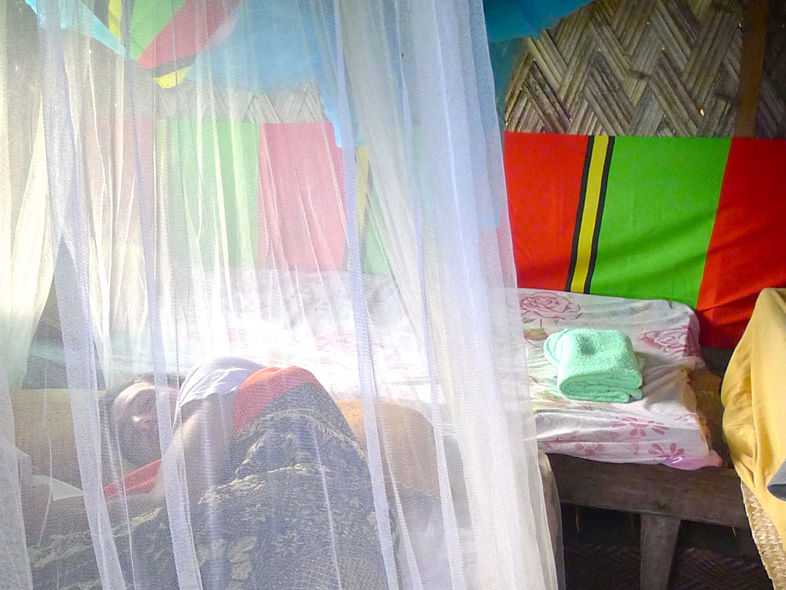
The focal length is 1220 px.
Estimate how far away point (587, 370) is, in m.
2.83
